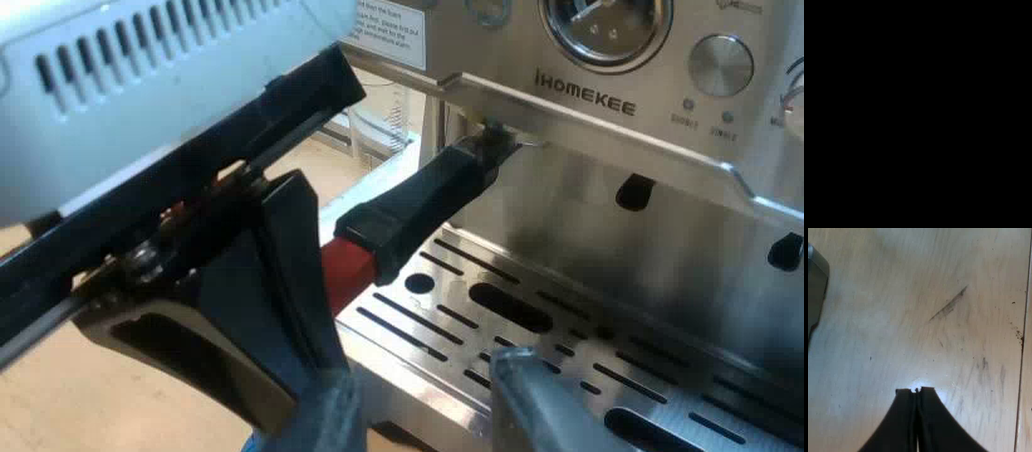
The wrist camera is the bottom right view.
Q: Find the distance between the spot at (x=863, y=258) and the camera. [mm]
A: 356 millimetres
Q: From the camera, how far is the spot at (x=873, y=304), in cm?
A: 34.1 centimetres
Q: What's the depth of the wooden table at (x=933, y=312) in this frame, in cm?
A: 34.6 centimetres
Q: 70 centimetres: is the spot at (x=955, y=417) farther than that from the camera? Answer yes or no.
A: no
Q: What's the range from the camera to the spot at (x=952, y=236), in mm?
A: 376 millimetres
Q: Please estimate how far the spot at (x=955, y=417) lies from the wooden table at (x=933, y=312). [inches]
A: 5.0 inches
